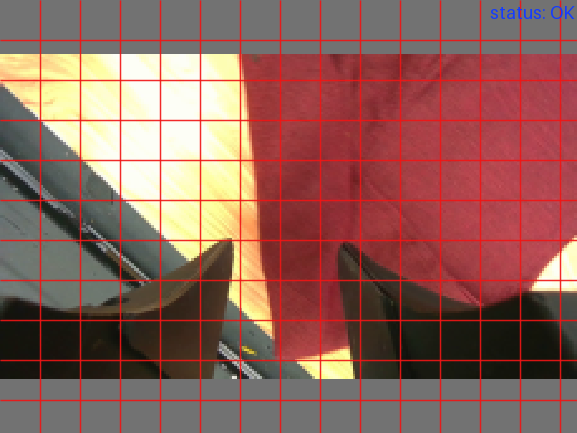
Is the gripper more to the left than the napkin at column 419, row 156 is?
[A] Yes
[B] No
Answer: A
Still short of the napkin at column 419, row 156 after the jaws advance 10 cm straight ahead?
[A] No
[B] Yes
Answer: A
